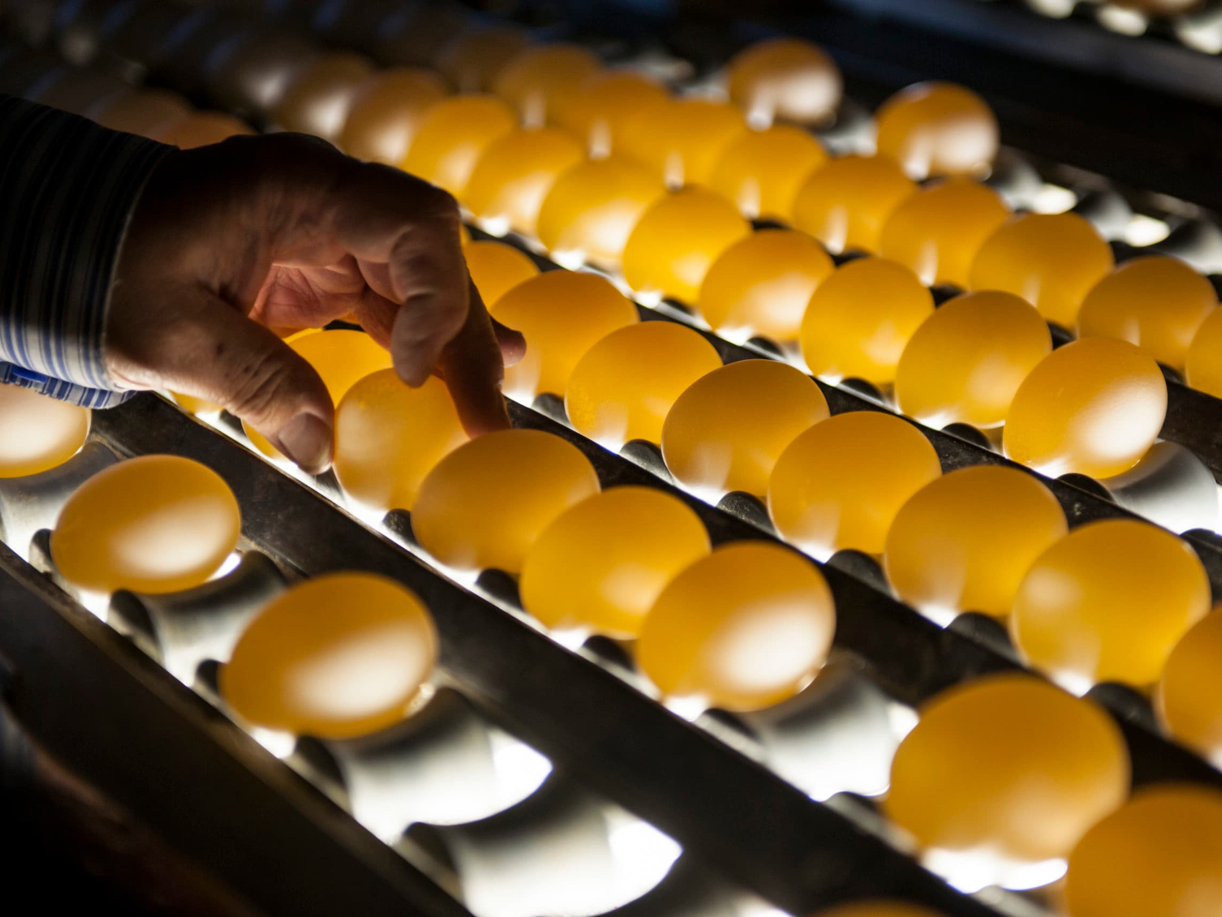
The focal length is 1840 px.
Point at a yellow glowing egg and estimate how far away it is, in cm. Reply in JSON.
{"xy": [1005, 770], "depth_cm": 41.3}
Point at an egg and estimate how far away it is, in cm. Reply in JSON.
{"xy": [332, 657], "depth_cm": 44.7}
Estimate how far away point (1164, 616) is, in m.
0.457
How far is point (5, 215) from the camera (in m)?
0.518
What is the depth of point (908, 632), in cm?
47.1
